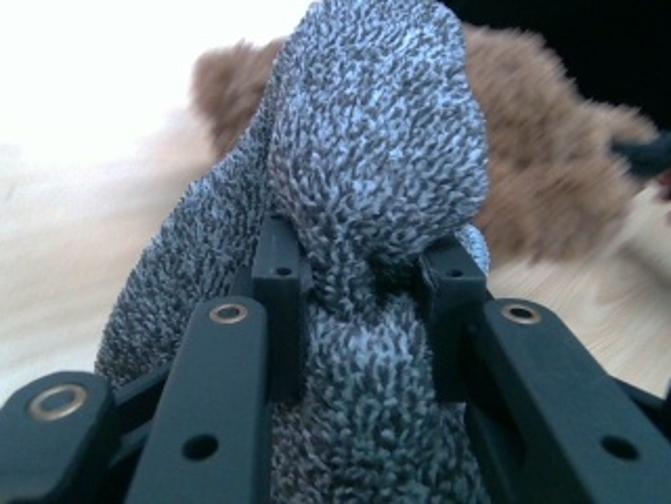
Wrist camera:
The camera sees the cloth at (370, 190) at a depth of 3 in.
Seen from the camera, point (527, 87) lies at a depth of 12 in.
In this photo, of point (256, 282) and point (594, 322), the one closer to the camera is point (256, 282).
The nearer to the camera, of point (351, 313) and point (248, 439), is point (248, 439).
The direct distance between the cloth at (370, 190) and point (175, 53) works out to 13 in.
